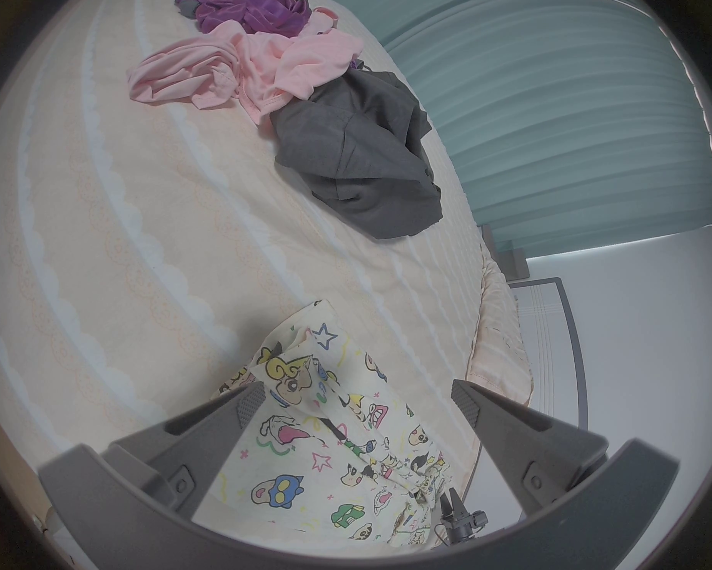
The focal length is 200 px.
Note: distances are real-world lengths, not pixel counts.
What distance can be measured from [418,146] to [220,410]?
1.394ft

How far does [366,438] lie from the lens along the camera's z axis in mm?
178

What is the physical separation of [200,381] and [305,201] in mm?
190

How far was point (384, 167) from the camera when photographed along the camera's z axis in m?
0.176

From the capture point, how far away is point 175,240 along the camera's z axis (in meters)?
0.111

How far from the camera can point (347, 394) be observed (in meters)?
0.185

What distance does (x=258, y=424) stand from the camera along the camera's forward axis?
12.5 cm

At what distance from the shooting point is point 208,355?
0.392ft

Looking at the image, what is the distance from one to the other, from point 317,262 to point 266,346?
0.096 meters

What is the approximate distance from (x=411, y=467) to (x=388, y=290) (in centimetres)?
30.1

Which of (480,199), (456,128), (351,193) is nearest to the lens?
(351,193)

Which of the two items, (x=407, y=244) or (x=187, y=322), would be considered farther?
(x=407, y=244)

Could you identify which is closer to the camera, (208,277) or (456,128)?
(208,277)

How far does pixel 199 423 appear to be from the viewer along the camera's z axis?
47mm

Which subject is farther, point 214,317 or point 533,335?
point 533,335

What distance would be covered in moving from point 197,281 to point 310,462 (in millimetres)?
186

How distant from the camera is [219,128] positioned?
0.135 metres

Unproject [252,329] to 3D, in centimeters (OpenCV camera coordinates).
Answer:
(-8.3, 3.6, 14.8)

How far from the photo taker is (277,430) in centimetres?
13.5

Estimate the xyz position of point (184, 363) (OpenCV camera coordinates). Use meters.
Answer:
(-0.120, 0.054, 0.106)

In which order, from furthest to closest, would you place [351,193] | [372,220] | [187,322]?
[372,220] → [351,193] → [187,322]

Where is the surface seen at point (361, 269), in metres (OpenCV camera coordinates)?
(0.007, -0.020, 0.248)

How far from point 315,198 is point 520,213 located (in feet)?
5.145
